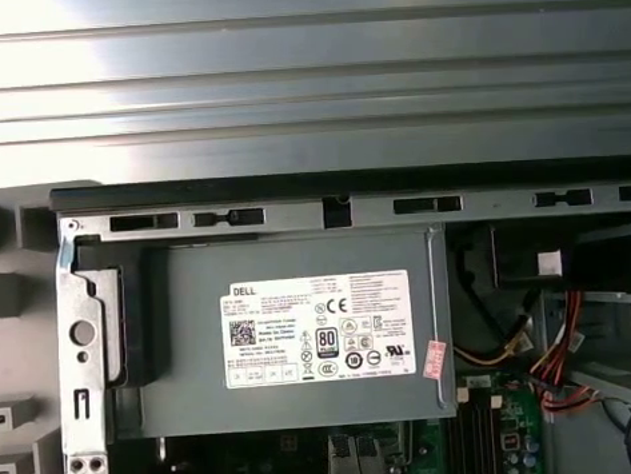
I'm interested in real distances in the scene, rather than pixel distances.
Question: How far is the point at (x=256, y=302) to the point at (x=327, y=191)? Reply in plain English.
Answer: Around 53 mm, point to point.

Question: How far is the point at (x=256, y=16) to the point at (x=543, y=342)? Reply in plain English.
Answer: Around 308 mm, point to point.

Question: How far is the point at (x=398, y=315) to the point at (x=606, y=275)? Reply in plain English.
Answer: Around 152 mm, point to point.

